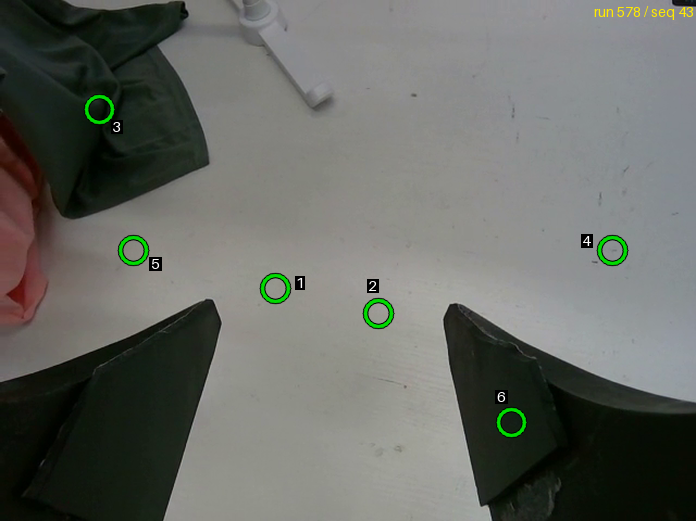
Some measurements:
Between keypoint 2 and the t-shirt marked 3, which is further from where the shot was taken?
the t-shirt marked 3
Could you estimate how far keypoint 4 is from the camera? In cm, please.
37.7cm
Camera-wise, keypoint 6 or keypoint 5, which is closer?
keypoint 6
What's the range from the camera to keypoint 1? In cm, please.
40.7cm
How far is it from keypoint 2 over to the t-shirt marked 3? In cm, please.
41.2cm
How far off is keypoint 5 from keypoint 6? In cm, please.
44.5cm
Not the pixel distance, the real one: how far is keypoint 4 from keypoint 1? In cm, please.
31.0cm
